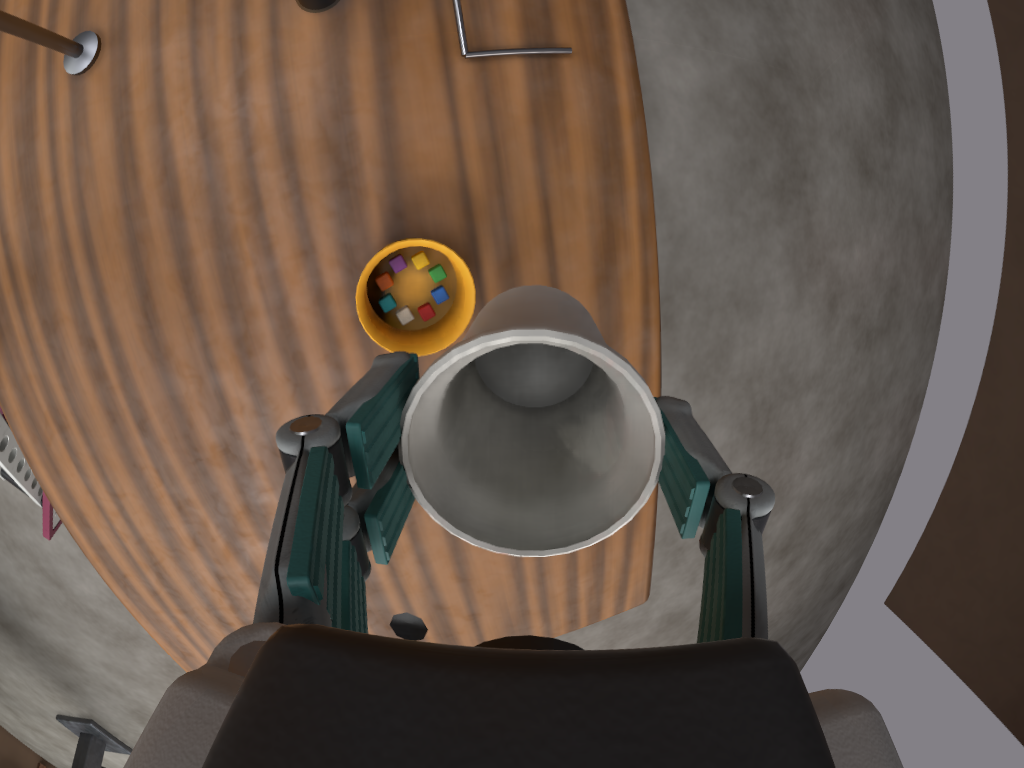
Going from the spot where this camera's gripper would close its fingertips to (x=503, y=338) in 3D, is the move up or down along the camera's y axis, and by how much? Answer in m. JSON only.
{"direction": "up", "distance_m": 0.028}

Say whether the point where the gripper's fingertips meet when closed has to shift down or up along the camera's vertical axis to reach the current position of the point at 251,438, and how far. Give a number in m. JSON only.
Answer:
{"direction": "down", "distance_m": 0.043}

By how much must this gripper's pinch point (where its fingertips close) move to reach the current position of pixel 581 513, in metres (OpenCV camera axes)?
(0.017, 0.025, 0.011)

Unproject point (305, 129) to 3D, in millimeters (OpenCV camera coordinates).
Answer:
(-192, -237, 343)

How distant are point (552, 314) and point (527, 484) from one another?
0.205ft

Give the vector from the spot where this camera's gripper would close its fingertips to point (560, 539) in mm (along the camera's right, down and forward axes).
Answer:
(9, 34, 9)

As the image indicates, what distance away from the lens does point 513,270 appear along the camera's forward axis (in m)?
0.454

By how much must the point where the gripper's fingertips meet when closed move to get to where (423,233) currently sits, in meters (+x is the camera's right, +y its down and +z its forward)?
(-0.092, -0.163, 0.283)

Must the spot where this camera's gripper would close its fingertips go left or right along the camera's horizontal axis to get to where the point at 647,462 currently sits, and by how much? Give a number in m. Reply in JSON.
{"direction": "right", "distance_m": 0.034}

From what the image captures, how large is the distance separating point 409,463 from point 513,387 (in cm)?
9.5

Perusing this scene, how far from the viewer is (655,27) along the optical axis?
110.5 cm

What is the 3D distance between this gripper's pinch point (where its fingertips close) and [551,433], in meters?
0.063

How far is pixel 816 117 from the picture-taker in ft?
4.502

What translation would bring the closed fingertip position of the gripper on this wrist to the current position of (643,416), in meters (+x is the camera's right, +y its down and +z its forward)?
(0.031, -0.008, -0.007)

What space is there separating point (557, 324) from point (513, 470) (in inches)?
2.47

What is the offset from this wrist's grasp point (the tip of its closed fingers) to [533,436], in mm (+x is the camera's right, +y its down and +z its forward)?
(3, 5, 62)

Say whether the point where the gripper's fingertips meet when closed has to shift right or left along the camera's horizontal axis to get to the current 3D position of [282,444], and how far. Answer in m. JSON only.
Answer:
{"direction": "left", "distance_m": 0.055}

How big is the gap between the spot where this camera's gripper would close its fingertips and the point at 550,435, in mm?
61

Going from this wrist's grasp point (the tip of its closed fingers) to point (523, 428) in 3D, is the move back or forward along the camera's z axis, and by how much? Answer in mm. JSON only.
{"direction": "forward", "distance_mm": 67}

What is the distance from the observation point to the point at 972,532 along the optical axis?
3.154 meters
